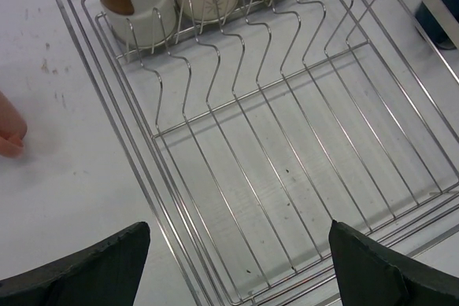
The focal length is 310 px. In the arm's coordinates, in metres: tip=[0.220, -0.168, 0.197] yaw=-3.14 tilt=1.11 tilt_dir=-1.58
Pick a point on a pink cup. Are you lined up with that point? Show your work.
Pink cup: pixel (6, 126)
Going straight down, the gripper lands at: (240, 260)
Offset right in the picture ≈ -0.241 m
Offset up in the picture ≈ 0.131 m
Picture right, in the arm's axes = (cos(yaw), sin(yaw)) = (cos(-3.14), sin(-3.14)) = (-1.000, -0.002)
Picture up, in the arm's axes = (-sin(yaw), cos(yaw)) = (0.002, -1.000)
Move = offset right × picture right + offset up × picture up = -0.241 × (-1.000, -0.002) + 0.131 × (0.002, -1.000) = (0.241, -0.131) m
New position = tip + move = (0.220, -0.168) + (0.241, -0.131) = (0.461, -0.299) m
Distance to move = √(0.241² + (-0.131)²) = 0.274 m
Lined up (within 0.02 m)? 0.274 ≥ 0.02, so no
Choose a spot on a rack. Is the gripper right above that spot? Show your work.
Rack: pixel (257, 157)
Going straight down, the gripper lands at: (240, 260)
Offset right in the picture ≈ 0.018 m
Offset up in the picture ≈ 0.115 m
Picture right, in the arm's axes = (cos(yaw), sin(yaw)) = (cos(-3.14), sin(-3.14)) = (-1.000, -0.002)
Picture up, in the arm's axes = (-sin(yaw), cos(yaw)) = (0.002, -1.000)
Move = offset right × picture right + offset up × picture up = 0.018 × (-1.000, -0.002) + 0.115 × (0.002, -1.000) = (-0.018, -0.115) m
New position = tip + move = (0.220, -0.168) + (-0.018, -0.115) = (0.202, -0.283) m
Distance to move = √((-0.018)² + (-0.115)²) = 0.116 m
Lined up (within 0.02 m)? 0.116 ≥ 0.02, so no
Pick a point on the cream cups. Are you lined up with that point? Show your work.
Cream cups: pixel (142, 20)
Going straight down, the gripper lands at: (240, 260)
Offset right in the picture ≈ -0.100 m
Offset up in the picture ≈ 0.231 m
Picture right, in the arm's axes = (cos(yaw), sin(yaw)) = (cos(-3.14), sin(-3.14)) = (-1.000, -0.002)
Picture up, in the arm's axes = (-sin(yaw), cos(yaw)) = (0.002, -1.000)
Move = offset right × picture right + offset up × picture up = -0.100 × (-1.000, -0.002) + 0.231 × (0.002, -1.000) = (0.100, -0.231) m
New position = tip + move = (0.220, -0.168) + (0.100, -0.231) = (0.320, -0.399) m
Distance to move = √(0.100² + (-0.231)²) = 0.252 m
Lined up (within 0.02 m)? 0.252 ≥ 0.02, so no
